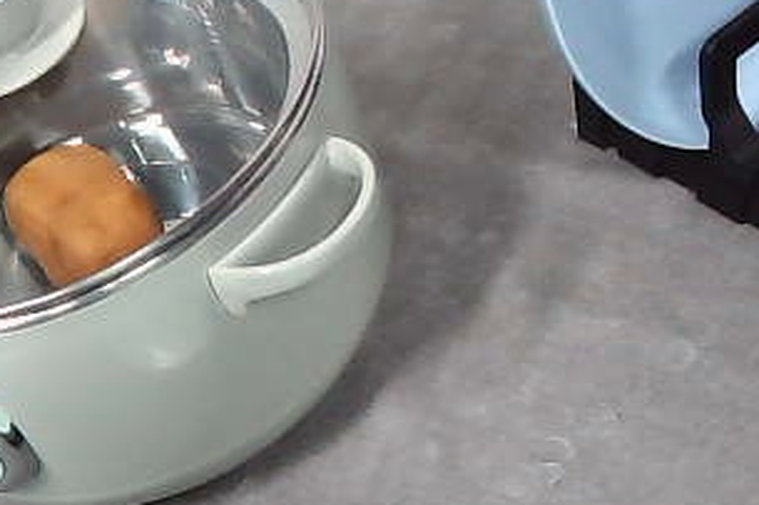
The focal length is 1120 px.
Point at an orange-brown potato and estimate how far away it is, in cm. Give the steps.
Location: (75, 210)
Endpoints: (21, 241), (128, 177)
Size in pixels = √((128 − 21)² + (241 − 177)²) = 125 px
Actual size ≈ 5.7 cm
Distance = focal length × actual size / size in pixels = 1120 × 5.7 / 125 = 51.1 cm
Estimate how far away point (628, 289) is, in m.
0.477
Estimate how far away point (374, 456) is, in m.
0.467
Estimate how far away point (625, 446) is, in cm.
43.4
